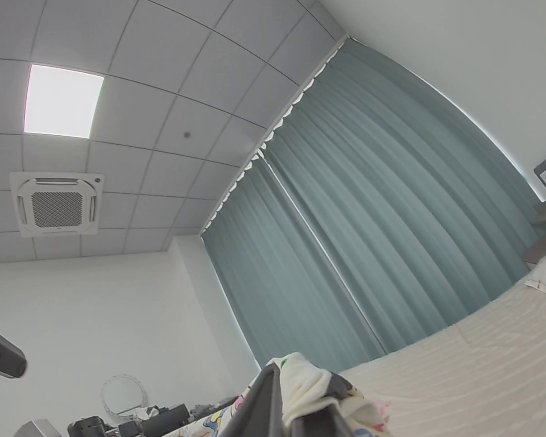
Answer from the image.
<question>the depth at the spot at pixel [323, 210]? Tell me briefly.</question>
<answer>It's 216 centimetres away.</answer>
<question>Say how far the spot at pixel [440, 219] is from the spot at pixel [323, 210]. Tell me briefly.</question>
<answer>Approximately 103 centimetres.</answer>
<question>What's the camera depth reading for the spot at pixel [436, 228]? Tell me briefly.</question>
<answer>149 centimetres from the camera.</answer>
